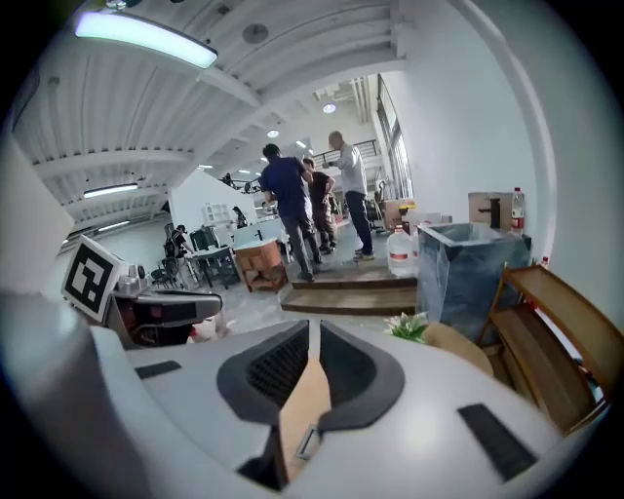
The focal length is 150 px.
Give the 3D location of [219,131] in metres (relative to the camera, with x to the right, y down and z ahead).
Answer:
(-1.634, -2.002, 1.835)

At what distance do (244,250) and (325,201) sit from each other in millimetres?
1481

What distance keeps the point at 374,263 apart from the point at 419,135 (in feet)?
6.258

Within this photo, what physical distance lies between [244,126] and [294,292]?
266.5cm

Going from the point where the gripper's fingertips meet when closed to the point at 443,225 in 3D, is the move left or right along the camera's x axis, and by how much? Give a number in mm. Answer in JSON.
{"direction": "right", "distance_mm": 888}

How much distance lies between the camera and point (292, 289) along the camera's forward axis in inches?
76.71

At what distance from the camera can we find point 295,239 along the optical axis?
1.741 meters

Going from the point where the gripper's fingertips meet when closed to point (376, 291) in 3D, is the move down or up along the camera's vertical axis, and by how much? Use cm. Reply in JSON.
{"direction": "down", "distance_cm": 41.3}

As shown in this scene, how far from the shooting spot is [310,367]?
1.667 feet

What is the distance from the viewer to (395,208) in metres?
2.952

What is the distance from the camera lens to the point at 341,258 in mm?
2149

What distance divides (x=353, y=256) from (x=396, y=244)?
0.741 meters

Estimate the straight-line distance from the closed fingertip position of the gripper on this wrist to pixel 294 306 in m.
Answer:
1.630

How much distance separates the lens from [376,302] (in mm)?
1349

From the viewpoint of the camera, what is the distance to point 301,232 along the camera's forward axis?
6.199 feet

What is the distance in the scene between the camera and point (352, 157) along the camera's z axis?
4.920 ft

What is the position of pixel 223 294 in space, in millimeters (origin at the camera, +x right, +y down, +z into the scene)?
(-1697, 838, 2387)

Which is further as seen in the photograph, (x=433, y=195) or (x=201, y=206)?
(x=201, y=206)

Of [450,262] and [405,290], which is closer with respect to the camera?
[450,262]

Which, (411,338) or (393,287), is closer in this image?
(411,338)

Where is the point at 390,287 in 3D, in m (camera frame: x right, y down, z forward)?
(0.818, 0.420, 1.509)

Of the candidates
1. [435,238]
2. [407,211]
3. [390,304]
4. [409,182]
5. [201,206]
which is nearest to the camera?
[435,238]

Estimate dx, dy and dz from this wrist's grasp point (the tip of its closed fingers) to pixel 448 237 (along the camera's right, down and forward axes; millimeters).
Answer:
(918, -134, 707)

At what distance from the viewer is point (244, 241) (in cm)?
247.2

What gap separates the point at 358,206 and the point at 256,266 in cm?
164.5

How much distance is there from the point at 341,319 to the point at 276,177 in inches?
64.85

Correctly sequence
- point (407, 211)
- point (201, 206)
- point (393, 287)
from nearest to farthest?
point (393, 287)
point (407, 211)
point (201, 206)
